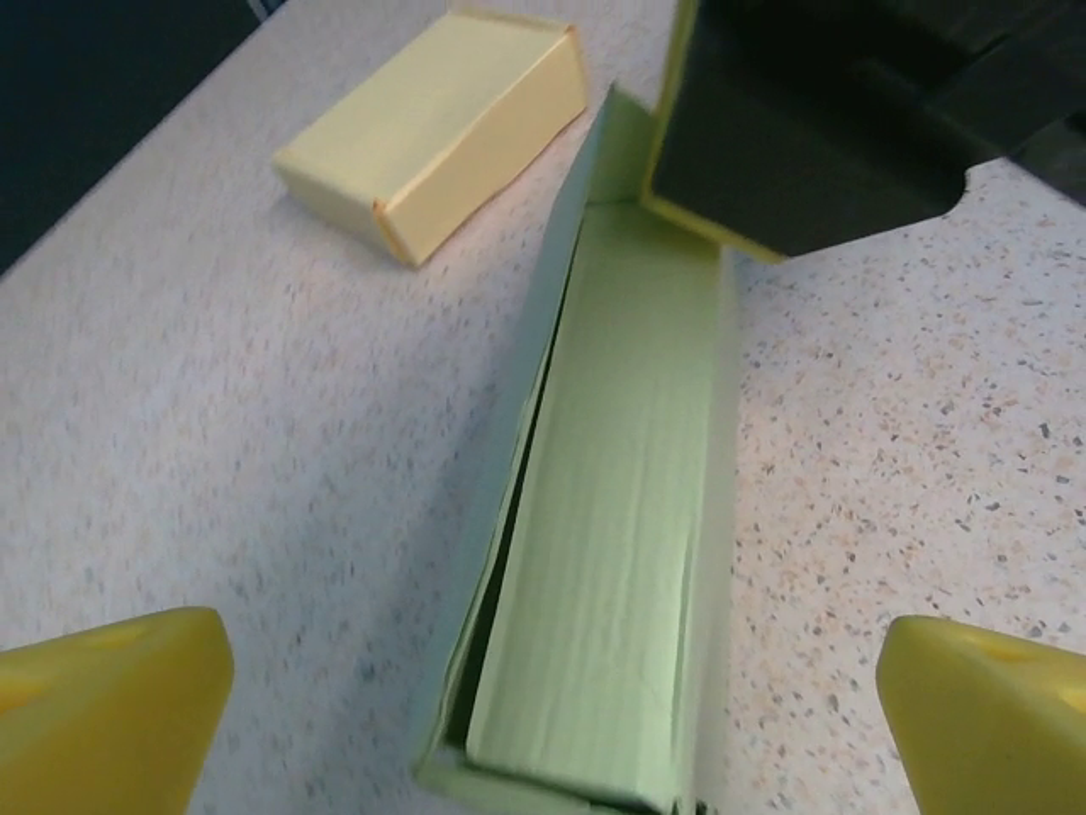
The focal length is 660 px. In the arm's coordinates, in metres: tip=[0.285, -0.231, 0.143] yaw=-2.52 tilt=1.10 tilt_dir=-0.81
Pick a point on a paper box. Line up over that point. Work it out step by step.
Paper box: pixel (413, 151)
Going straight down, the gripper lands at: (594, 691)
Error right in the image ≈ -0.096 m
Error up in the image ≈ 0.268 m
Image right, in the arm's axes = (cos(yaw), sin(yaw)) = (cos(-2.52), sin(-2.52)) = (-0.813, -0.582)
Image up, in the arm's axes = (-sin(yaw), cos(yaw)) = (0.582, -0.813)
Move = error right × image right + error up × image up = -0.096 × (-0.813, -0.582) + 0.268 × (0.582, -0.813) = (0.234, -0.162) m
Goal = tip + move = (0.285, -0.231) + (0.234, -0.162) = (0.519, -0.393) m
Distance to move = √(0.234² + (-0.162)²) = 0.285 m
Already lined up (within 0.02 m)? 0.285 ≥ 0.02, so no
